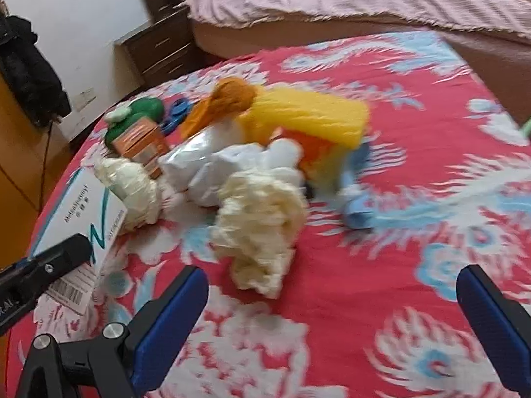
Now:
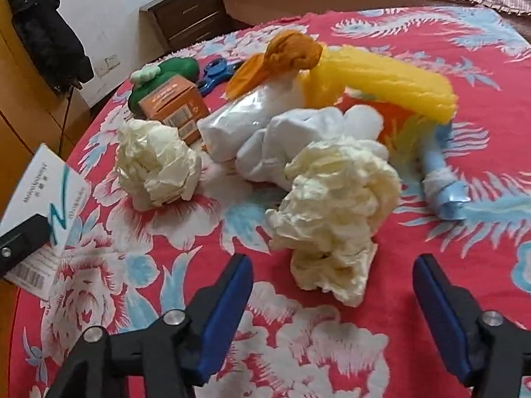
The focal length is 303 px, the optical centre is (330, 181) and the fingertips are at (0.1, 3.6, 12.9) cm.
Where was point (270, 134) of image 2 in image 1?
[212, 167]
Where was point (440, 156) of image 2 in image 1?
[352, 175]
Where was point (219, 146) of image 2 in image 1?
[176, 178]
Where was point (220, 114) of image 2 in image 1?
[175, 152]
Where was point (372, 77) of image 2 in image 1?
[289, 115]
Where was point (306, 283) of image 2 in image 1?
[241, 284]
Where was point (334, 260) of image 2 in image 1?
[255, 263]
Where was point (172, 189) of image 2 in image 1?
[138, 215]
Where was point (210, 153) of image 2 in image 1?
[171, 184]
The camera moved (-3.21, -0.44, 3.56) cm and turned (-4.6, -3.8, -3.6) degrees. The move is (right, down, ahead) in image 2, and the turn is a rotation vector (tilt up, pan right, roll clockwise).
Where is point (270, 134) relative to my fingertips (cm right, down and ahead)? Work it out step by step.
In image 1: (212, 167)
Lens distortion: too large to triangulate
Depth ≈ 15.2 cm
Right of the camera = (x - centre x) · depth / focal length = (270 - 330) · 15.2 / 303 = -3.0 cm
Down from the camera = (y - centre y) · depth / focal length = (134 - 181) · 15.2 / 303 = -2.4 cm
Offset = (right, down, depth) - fingertips = (-3.0, -2.4, 15.2) - (0.1, 3.6, 12.9) = (-3.1, -6.0, 2.3) cm
Between the fingers? no
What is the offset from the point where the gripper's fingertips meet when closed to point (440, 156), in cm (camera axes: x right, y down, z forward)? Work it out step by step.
In image 1: (352, 175)
Lens distortion: too large to triangulate
Depth ≈ 15.4 cm
Right of the camera ≈ 5.9 cm
Down from the camera ≈ -1.4 cm
Offset = (right, down, depth) - fingertips = (5.9, -1.4, 15.4) - (0.1, 3.6, 12.9) = (5.8, -5.0, 2.5) cm
Between the fingers? no
